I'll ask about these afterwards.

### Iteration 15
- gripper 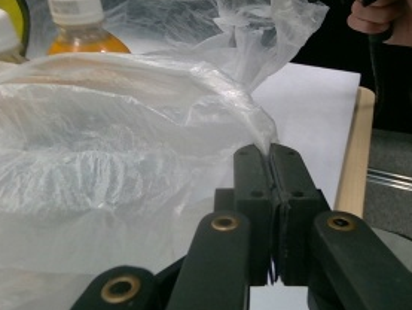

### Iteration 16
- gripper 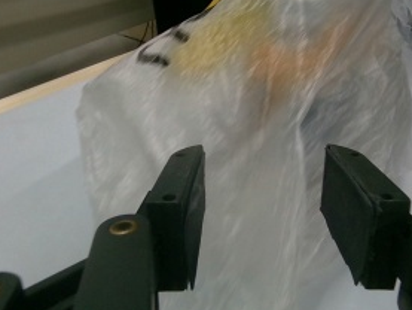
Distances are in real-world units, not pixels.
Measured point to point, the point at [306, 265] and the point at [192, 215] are eighteen centimetres apart.
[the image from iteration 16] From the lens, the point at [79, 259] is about twenty-four centimetres away.
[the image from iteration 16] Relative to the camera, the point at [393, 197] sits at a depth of seven centimetres.
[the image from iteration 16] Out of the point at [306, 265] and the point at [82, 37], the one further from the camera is the point at [82, 37].
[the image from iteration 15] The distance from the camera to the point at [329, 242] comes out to six centimetres.
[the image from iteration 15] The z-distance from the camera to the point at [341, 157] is thirty-three centimetres.
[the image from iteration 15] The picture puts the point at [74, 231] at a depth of twenty centimetres.
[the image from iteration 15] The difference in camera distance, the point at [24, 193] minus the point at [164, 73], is four centimetres.
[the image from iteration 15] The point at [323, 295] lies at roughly seven centimetres from the camera.
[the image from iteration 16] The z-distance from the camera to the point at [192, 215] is eight centimetres.
